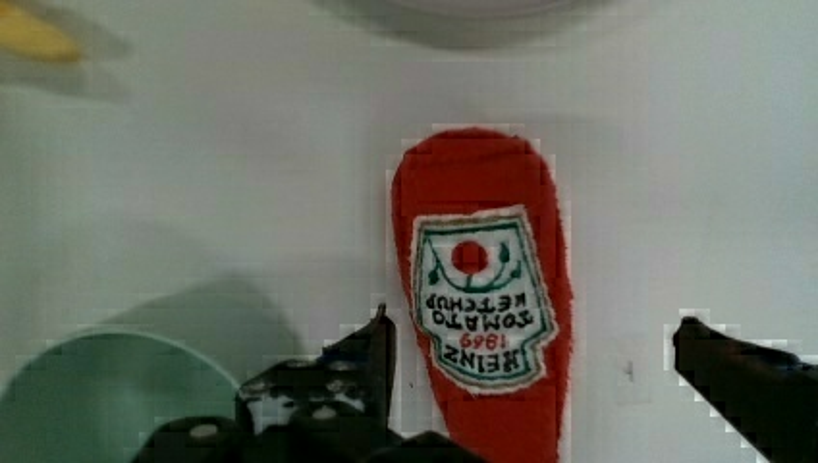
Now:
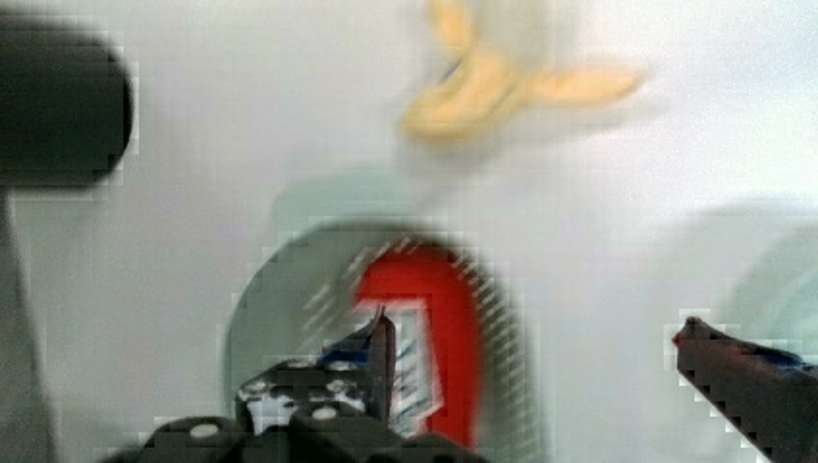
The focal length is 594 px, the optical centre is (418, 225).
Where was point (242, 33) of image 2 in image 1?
out of view
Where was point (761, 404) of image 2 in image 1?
on the gripper
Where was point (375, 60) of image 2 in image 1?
out of view
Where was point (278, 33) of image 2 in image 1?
out of view
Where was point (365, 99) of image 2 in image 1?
out of view
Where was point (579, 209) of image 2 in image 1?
out of view
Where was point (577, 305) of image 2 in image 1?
out of view
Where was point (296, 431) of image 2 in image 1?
on the gripper
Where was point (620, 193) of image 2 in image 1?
out of view
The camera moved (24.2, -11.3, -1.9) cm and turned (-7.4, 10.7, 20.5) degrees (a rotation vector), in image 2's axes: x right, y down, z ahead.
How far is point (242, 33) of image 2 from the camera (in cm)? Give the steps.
Same point in image 1: out of view, so can't triangulate
Estimated depth ≈ 32.5 cm
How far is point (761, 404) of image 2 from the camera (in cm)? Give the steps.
Same point in image 1: it moves with the camera, so can't triangulate
Estimated depth ≈ 13.2 cm
